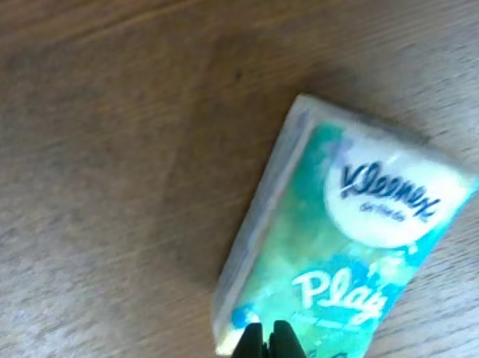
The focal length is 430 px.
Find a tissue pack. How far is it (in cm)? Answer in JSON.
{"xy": [363, 195], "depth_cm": 10.9}
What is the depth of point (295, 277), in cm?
11.8
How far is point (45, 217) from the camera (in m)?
0.121
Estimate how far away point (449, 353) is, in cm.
18.9
